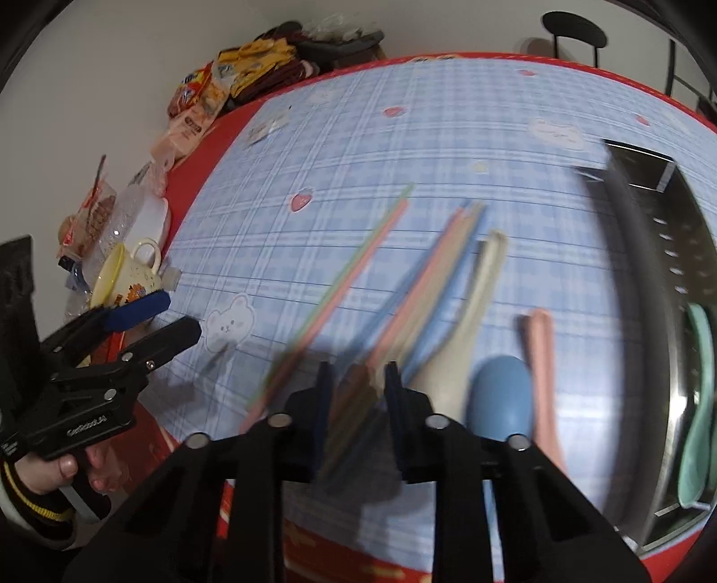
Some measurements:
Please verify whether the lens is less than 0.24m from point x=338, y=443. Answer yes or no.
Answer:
yes
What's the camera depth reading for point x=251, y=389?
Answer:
0.197m, roughly.
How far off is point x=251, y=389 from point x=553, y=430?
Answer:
Looks like 0.209m.
